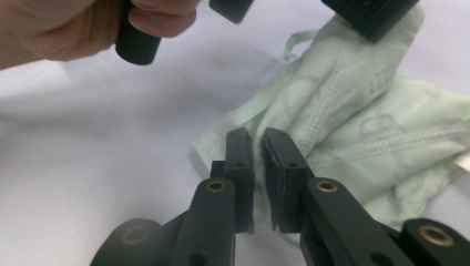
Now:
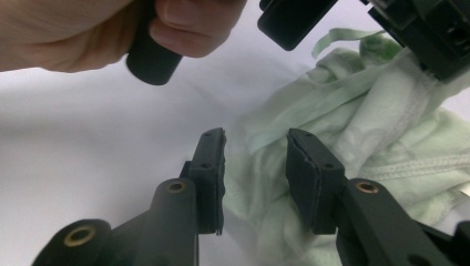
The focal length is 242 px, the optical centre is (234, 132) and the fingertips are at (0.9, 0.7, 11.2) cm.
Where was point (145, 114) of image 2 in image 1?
[139, 105]
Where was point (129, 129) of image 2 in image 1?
[125, 119]
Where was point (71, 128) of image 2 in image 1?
[73, 121]
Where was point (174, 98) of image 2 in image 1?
[163, 87]
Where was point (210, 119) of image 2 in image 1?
[199, 105]
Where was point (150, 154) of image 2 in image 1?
[147, 142]
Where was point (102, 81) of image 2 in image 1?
[98, 77]
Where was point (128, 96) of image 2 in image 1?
[122, 90]
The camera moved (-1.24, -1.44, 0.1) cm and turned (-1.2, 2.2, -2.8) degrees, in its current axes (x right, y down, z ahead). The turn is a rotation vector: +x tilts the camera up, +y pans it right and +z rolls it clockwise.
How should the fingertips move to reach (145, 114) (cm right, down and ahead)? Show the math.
In image 1: (139, 105)
Lens distortion: small
Corrected for the turn = (139, 105) rotated by (1.2, -2.2, 2.8) degrees = (129, 94)
Parallax in y = 94 - 114 = -20 px
Pixels from centre = 94 - 132 = -38 px
Depth = (focal length * move down - pixels from centre * move ahead) / parallax = (242 * (-1.44) - (-38) * 0.1) / (-20) = (-348.48 - (-3.8)) / (-20) = -344.68 / (-20) = 17.2 cm
Right of the camera = (x - centre x) * depth / focal length = (145 - 234) * 17.2 / 242 = -6.3 cm
Down from the camera = (y - centre y) * depth / focal length = (114 - 132) * 17.2 / 242 = -1.3 cm
From the fingertips = (right, down, depth) - fingertips = (-6.3, -1.3, 17.2) - (0.9, 0.7, 11.2) = (-7.2, -2.0, 6.0) cm
Between the fingers? no
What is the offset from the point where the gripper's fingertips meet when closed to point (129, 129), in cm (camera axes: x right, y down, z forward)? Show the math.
In image 1: (125, 119)
Lens distortion: small
Corrected for the turn = (125, 119) rotated by (1.2, -2.2, 2.8) degrees = (114, 108)
Parallax in y = 108 - 129 = -21 px
Pixels from centre = 108 - 132 = -24 px
Depth = (focal length * move down - pixels from centre * move ahead) / parallax = (242 * (-1.44) - (-24) * 0.1) / (-21) = (-348.48 - (-2.4)) / (-21) = -346.08 / (-21) = 16.5 cm
Right of the camera = (x - centre x) * depth / focal length = (129 - 234) * 16.5 / 242 = -7.2 cm
Down from the camera = (y - centre y) * depth / focal length = (129 - 132) * 16.5 / 242 = -0.2 cm
From the fingertips = (right, down, depth) - fingertips = (-7.2, -0.2, 16.5) - (0.9, 0.7, 11.2) = (-8.1, -0.9, 5.3) cm
Between the fingers? no
